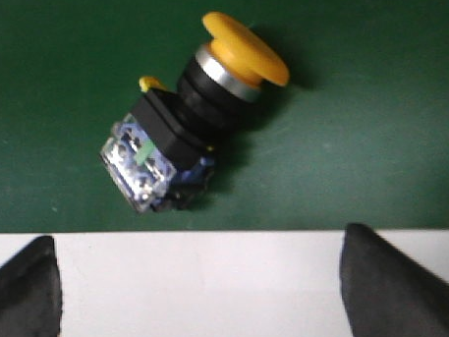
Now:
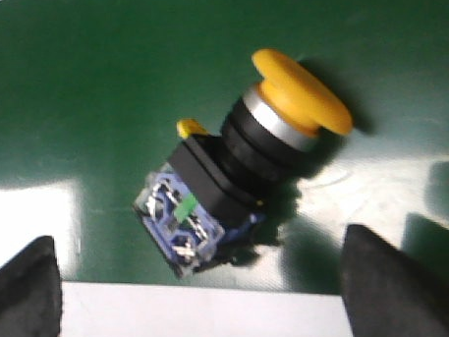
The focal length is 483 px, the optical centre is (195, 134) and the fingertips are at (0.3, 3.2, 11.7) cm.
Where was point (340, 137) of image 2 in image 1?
[281, 90]
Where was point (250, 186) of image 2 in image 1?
[200, 131]
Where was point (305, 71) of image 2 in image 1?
[250, 32]
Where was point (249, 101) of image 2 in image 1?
[200, 57]
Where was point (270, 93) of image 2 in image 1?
[219, 51]
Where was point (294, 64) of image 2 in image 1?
[241, 26]
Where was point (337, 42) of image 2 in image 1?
[284, 10]
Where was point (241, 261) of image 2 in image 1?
[196, 205]
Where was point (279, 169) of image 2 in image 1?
[226, 117]
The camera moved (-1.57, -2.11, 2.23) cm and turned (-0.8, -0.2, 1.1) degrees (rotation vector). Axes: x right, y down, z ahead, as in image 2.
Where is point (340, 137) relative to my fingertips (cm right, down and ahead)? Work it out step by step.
Match in image 1: (281, 90)
Lens distortion: small
Without the rotation = (281, 90) rotated by (0.8, 0.2, -1.1) degrees = (282, 81)
Parallax in x = 282 − 340 = -58 px
Pixels from centre = 282 − 195 = 87 px
Depth = (focal length × move right − pixels from centre × move ahead) / parallax = (483 × (-1.57) − 87 × 2.23) / (-58) = (-758.31 − 194.01) / (-58) = -952.32 / (-58) = 16.4 cm
Right of the camera = (x − centre x) × depth / focal length = (340 − 195) × 16.4 / 483 = 4.9 cm
Down from the camera = (y − centre y) × depth / focal length = (137 − 134) × 16.4 / 483 = 0.1 cm
From the fingertips = (right, down, depth) − fingertips = (4.9, 0.1, 16.4) − (0.3, 3.2, 11.7) = (4.6, -3.1, 4.7) cm
Is that point where the fingertips would close? no
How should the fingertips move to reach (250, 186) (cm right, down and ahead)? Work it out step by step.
Match in image 1: (200, 131)
Lens distortion: small
Without the rotation = (200, 131) rotated by (0.8, 0.2, -1.1) degrees = (202, 124)
Parallax in y = 124 − 186 = -62 px
Pixels from centre = 124 − 134 = -10 px
Depth = (focal length × move down − pixels from centre × move ahead) / parallax = (483 × (-2.11) − (-10) × 2.23) / (-62) = (-1019.13 − (-22.3)) / (-62) = -996.83 / (-62) = 16.1 cm
Right of the camera = (x − centre x) × depth / focal length = (250 − 195) × 16.1 / 483 = 1.8 cm
Down from the camera = (y − centre y) × depth / focal length = (186 − 134) × 16.1 / 483 = 1.7 cm
From the fingertips = (right, down, depth) − fingertips = (1.8, 1.7, 16.1) − (0.3, 3.2, 11.7) = (1.5, -1.5, 4.4) cm
Is that point where the fingertips would close? no
